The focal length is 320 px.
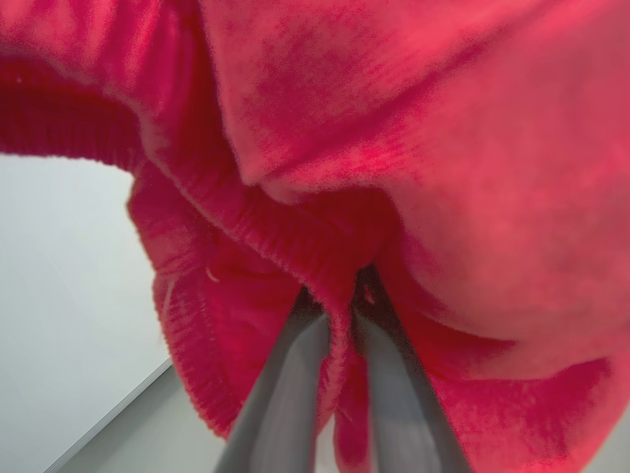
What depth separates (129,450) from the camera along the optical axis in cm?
54.8

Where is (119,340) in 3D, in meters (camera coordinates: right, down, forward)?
(-0.308, 0.164, 0.514)

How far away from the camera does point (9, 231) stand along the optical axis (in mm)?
378

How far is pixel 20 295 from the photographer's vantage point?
0.401 m

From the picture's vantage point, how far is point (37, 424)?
44.6 centimetres

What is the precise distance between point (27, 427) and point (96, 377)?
0.321 ft

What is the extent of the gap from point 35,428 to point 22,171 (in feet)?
1.162

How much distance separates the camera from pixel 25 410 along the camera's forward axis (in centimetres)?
43.1

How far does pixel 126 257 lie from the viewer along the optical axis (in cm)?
49.4

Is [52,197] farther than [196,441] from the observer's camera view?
No

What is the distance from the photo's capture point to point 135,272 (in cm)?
50.9

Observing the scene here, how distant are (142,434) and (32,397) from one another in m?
0.205

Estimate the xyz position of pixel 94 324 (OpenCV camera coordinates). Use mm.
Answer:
(-324, 130, 479)

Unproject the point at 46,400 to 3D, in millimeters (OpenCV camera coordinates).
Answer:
(-376, 230, 450)

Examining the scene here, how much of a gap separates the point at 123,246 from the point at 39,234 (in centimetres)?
10.3

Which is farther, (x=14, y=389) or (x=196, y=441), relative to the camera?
(x=196, y=441)

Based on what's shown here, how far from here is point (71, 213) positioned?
0.424 metres

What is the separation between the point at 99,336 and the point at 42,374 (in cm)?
8.0

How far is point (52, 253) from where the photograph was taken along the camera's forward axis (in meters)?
0.418

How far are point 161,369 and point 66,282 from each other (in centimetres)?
24.0
